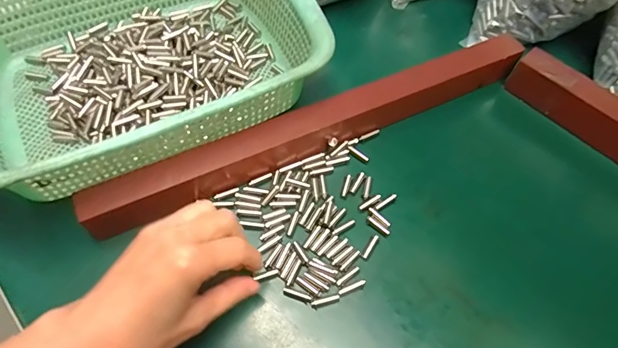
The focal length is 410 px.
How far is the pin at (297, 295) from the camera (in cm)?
29.9
